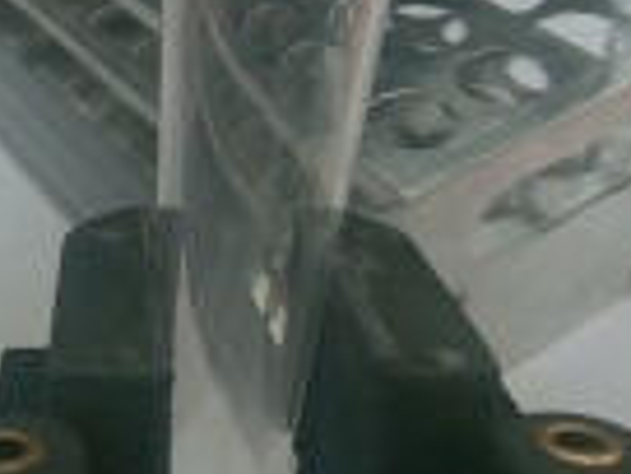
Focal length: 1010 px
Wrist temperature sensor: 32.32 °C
Report the depth difference of the spot at (452, 267) with respect to the spot at (308, 67). Give it in cm. Digits only. -> 13.8
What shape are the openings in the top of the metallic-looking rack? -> The openings are round.
Tell me the distance between the camera and the metal rack at pixel (521, 48). Give it in cm. Digits only. -> 21.9
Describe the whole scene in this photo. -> A clear, see-through item is in front of the camera, between two dark gripper fingers at the bottom of the view. Behind it, a silvery rack with rows of holes sits on a pale surface.
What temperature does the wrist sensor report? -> 32.32 °C
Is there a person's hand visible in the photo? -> No, there is no hand visible in the photo.
